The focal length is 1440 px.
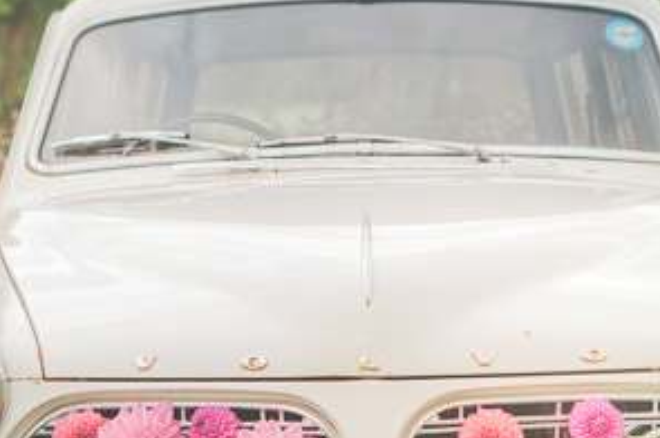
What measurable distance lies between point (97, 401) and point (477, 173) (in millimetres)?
1162

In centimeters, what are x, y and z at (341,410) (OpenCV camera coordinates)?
(2, 32, 244)

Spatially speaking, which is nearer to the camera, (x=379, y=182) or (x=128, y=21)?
(x=379, y=182)

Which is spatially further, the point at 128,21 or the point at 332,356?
the point at 128,21

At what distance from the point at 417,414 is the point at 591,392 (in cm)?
31

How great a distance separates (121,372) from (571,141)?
1.70 meters

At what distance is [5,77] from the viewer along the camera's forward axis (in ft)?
81.0

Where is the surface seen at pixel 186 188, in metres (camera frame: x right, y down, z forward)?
(-0.32, -0.07, 3.23)

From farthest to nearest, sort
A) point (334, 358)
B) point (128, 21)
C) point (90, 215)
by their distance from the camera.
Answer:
1. point (128, 21)
2. point (90, 215)
3. point (334, 358)

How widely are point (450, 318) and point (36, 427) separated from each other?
744 mm

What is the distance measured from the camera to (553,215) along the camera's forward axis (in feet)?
9.37

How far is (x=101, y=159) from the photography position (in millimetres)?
3526

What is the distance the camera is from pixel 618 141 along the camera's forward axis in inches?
142

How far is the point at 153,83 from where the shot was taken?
3.75m

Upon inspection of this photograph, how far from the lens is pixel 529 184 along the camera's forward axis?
3157 mm

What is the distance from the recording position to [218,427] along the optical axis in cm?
245

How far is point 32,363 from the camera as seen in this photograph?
8.20 ft

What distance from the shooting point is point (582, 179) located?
327 cm

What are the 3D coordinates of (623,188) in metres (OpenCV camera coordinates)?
(0.65, -0.07, 3.21)

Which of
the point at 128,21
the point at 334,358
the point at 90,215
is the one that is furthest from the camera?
the point at 128,21

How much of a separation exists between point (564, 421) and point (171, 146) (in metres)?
1.43

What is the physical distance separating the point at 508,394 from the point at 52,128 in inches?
65.5
